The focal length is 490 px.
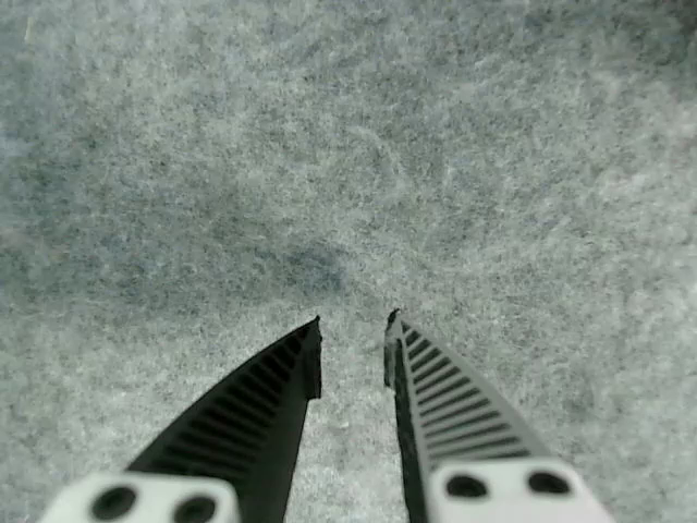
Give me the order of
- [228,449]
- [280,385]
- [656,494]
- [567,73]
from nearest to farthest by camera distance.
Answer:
[228,449]
[280,385]
[567,73]
[656,494]

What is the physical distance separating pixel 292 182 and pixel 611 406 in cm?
11.5

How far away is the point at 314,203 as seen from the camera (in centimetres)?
14.0

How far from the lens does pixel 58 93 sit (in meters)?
0.14

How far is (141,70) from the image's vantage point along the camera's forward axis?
5.32 inches

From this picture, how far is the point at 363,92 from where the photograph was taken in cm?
13.2

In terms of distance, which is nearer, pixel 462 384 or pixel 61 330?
pixel 462 384

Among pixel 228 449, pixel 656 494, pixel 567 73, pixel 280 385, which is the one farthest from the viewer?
pixel 656 494

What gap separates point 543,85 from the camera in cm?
12.9

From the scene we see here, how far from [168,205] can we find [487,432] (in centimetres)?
10.6

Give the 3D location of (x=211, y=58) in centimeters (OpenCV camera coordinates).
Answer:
(-3.7, -5.5, 13.3)

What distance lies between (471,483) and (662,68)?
116 millimetres

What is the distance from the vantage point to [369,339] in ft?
0.48

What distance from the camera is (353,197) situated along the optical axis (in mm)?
139

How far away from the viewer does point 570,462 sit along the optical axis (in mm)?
152

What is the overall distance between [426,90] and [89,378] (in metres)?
0.14

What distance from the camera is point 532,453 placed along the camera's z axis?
0.259 ft

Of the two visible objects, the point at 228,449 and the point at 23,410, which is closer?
the point at 228,449

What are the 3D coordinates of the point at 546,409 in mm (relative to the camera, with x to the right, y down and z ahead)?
(60, 44, 148)

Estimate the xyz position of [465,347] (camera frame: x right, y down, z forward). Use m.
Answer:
(0.035, 0.025, 0.146)

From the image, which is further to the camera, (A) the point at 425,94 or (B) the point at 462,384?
(A) the point at 425,94

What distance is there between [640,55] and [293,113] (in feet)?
0.30

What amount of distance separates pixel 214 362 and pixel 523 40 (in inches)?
4.96
